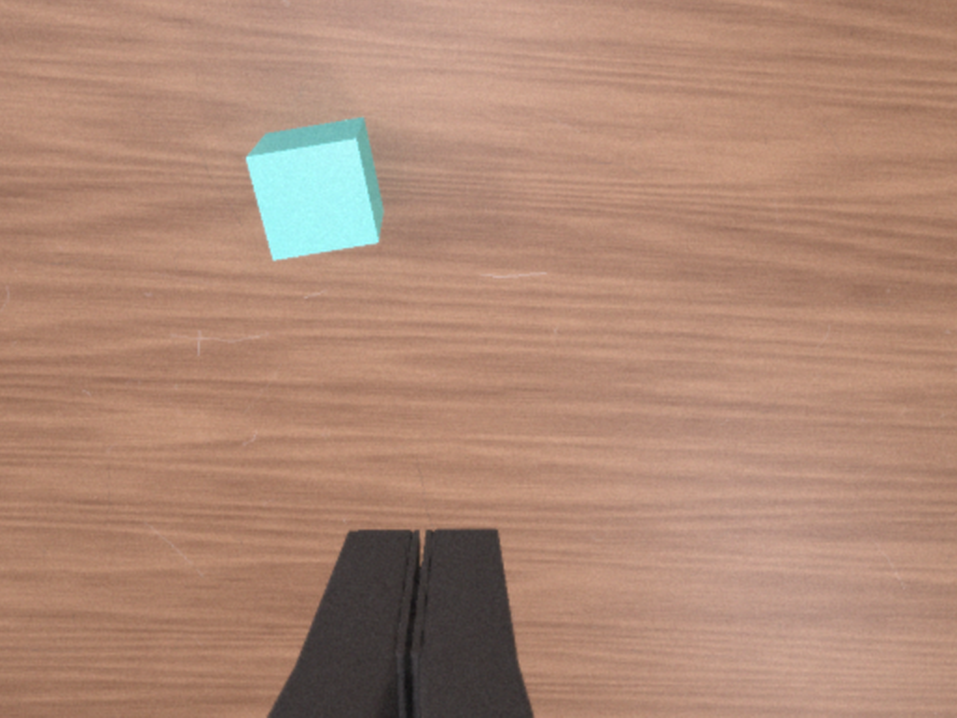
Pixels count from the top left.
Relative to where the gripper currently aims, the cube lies 31 mm to the left and 47 mm up.
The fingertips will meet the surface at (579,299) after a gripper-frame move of 37 mm to the right, 8 mm up and 127 mm forward.
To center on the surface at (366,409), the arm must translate left.
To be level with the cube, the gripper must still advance 93 mm.
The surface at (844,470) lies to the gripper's right.
